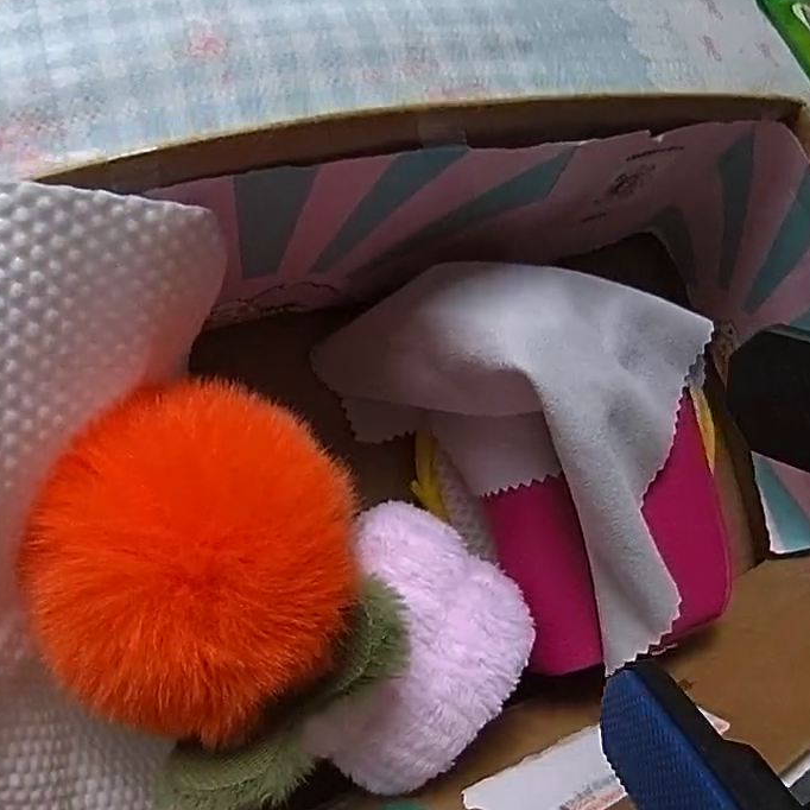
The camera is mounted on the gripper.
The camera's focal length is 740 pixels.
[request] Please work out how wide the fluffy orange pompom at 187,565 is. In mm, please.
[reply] 63 millimetres
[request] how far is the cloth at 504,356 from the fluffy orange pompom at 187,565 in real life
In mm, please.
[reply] 85 millimetres
